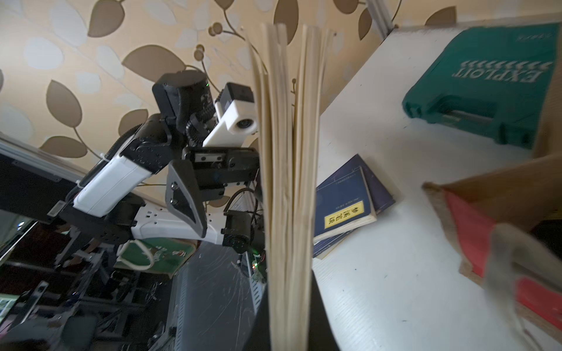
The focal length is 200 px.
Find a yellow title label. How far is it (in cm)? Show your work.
Pixel: (354, 210)
Opposite edges: (324, 223), (363, 206)
Apparent size = sqrt((363 - 324)**2 + (223 - 206)**2) = 43 px
Actual size ~ 9.0 cm
Depth = focal length * actual size / apparent size = 200 * 9.0 / 43 = 41.9 cm
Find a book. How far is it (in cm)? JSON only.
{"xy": [383, 200], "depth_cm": 38.0}
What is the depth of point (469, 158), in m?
0.340
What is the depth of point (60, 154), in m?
0.592
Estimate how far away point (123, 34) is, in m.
0.512
